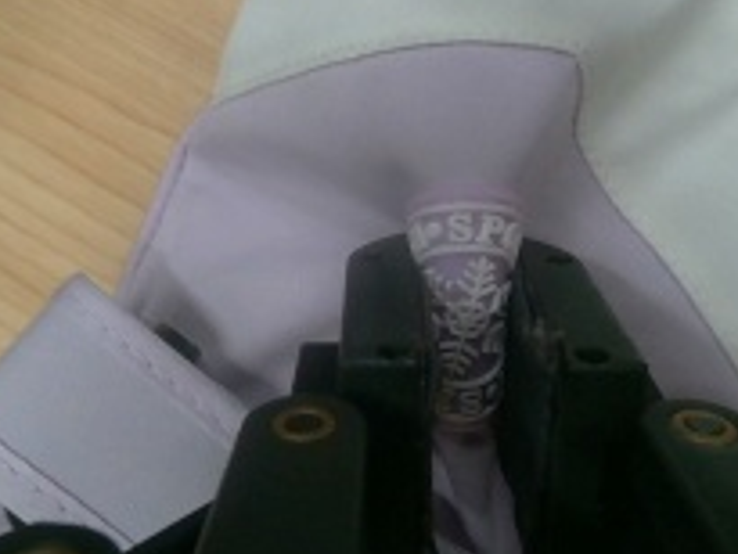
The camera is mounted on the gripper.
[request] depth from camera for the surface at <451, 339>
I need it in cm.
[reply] It's roughly 9.6 centimetres from the lens.
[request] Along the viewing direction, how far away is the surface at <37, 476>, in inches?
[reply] The surface at <37, 476> sits about 3.3 inches away.
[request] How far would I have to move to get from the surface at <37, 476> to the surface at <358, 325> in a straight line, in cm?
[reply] About 3.7 centimetres, straight-line.
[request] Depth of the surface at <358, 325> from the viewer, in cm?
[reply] Roughly 8.4 centimetres.
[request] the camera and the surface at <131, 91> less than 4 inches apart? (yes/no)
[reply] No
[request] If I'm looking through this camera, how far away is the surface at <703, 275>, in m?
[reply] 0.117 metres, roughly.
